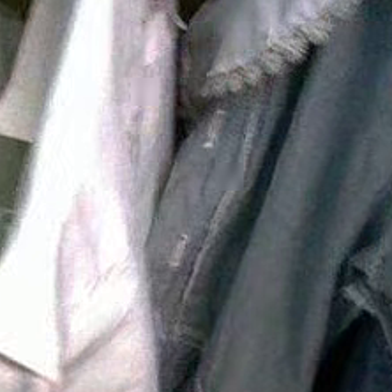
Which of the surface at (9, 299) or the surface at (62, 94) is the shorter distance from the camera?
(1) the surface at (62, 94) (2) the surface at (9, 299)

(2) the surface at (9, 299)

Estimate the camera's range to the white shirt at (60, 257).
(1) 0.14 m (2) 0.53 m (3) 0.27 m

(1) 0.14 m

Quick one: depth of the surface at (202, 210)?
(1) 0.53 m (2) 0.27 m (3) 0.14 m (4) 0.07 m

(2) 0.27 m

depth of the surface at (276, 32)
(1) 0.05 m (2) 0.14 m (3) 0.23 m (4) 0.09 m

(3) 0.23 m

